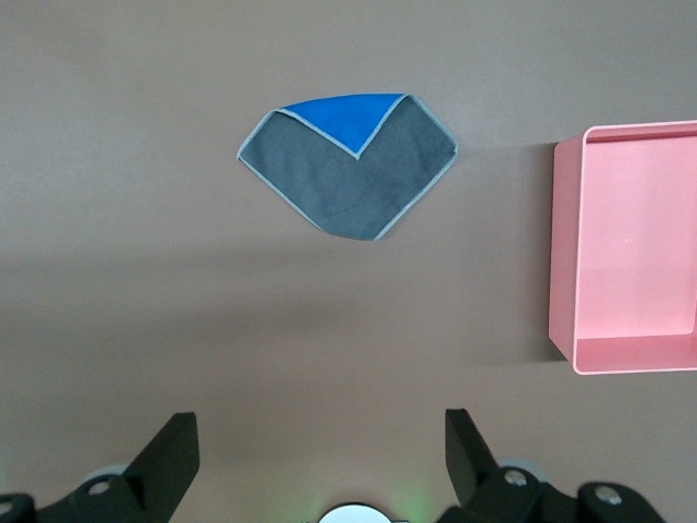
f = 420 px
<question>Check this for me: is the cloth at column 352, row 158 wider than 0.41 m? Reply YES or NO.</question>
<answer>NO</answer>
<question>Within the camera frame, is the pink bin at column 623, row 293 situated up or down from the cloth at column 352, row 158?</question>
<answer>down</answer>
<question>Someone wants to drag the pink bin at column 623, row 293 to the cloth at column 352, row 158. Do they drag it right or left in the picture?</question>
<answer>left</answer>
